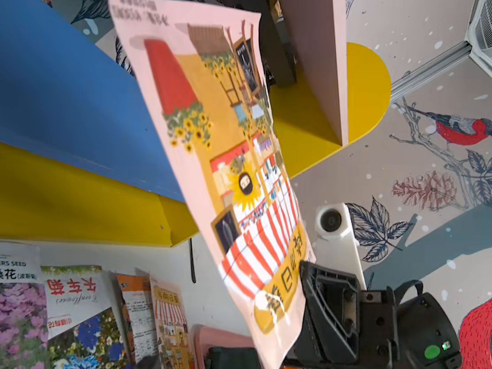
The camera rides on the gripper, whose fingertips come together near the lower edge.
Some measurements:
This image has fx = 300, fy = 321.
Prompt: fingertips to the orange-backed bag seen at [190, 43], forward component along the tool axis only in centimetres?
Response: roughly 8.1 cm

Prompt: which way to nudge the arm for the orange-backed bag, left or right
Response: left

